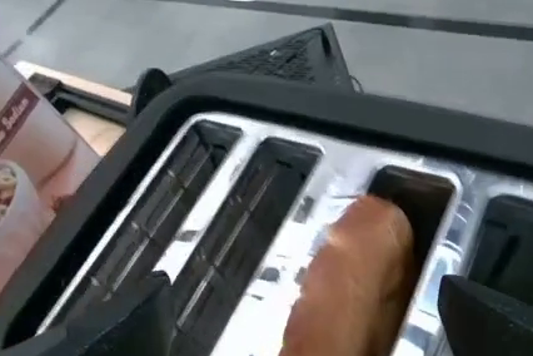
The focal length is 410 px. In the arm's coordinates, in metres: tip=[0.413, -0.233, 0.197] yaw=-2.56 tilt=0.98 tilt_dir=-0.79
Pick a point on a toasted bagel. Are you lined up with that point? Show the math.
Toasted bagel: at (348, 296)
Spot straight below the gripper: (319, 312)
Error right in the image: about 0.009 m
Error up in the image: about 0.003 m
Image right, in the arm's axes = (cos(yaw), sin(yaw)) = (cos(-2.56), sin(-2.56)) = (-0.836, -0.549)
Image up, in the arm's axes = (-sin(yaw), cos(yaw)) = (0.549, -0.836)
Move = error right * image right + error up * image up = 0.009 * (-0.836, -0.549) + 0.003 * (0.549, -0.836) = (-0.006, -0.007) m
Target = tip + move = (0.413, -0.233) + (-0.006, -0.007) = (0.407, -0.240) m
Length of the move = sqrt((-0.006)^2 + (-0.007)^2) = 0.009 m
Lined up (within 0.02 m)? 0.009 < 0.02, so yes
